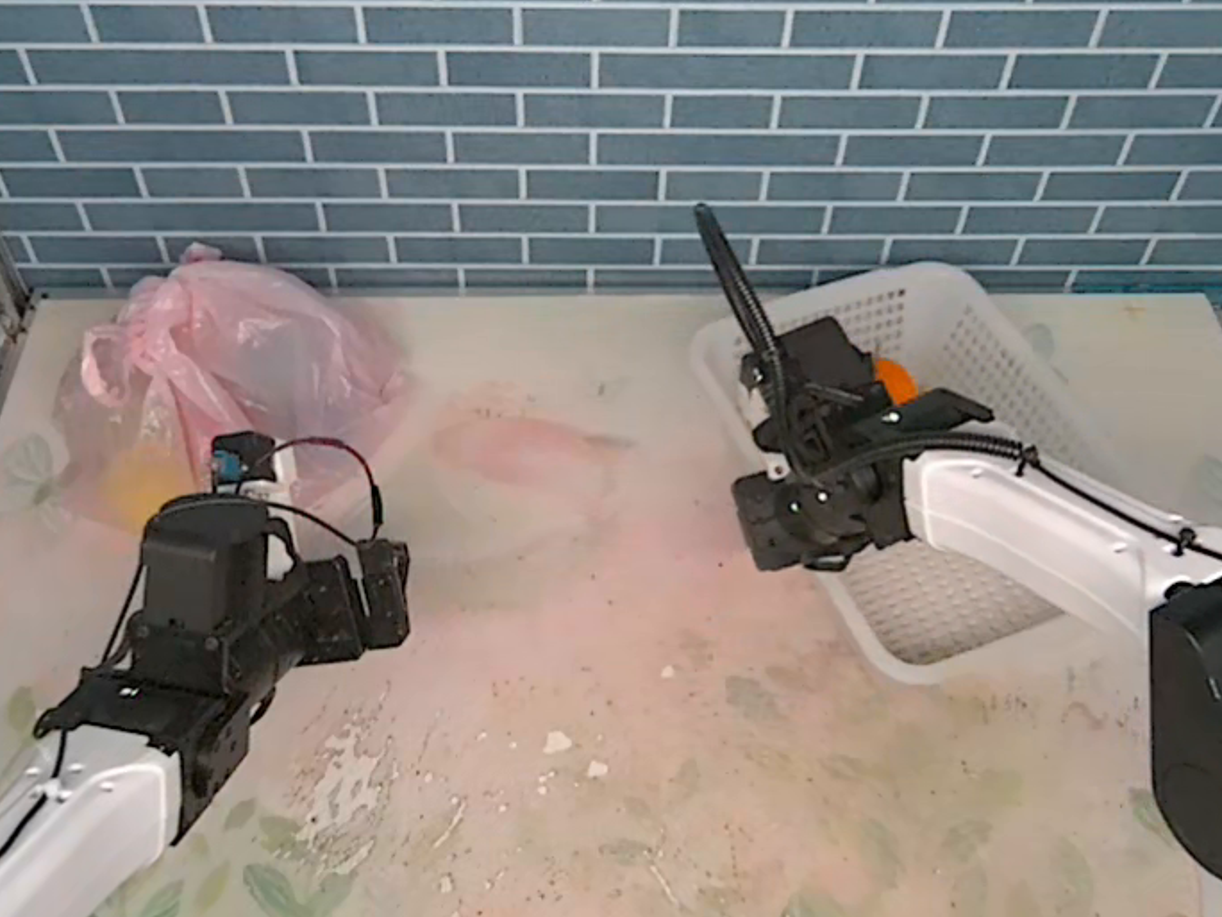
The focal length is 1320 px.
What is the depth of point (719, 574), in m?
1.049
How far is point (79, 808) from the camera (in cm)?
55.7
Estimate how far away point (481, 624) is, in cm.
101.8
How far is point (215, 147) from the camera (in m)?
1.145
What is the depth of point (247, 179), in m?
1.181
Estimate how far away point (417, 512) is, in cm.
108.4
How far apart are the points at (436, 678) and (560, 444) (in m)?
0.244
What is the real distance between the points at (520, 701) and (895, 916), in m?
0.300
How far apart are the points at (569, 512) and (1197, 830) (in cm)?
61.0
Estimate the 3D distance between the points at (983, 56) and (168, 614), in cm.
78.5
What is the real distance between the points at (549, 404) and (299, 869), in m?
0.445
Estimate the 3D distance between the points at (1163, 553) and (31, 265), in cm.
105.9
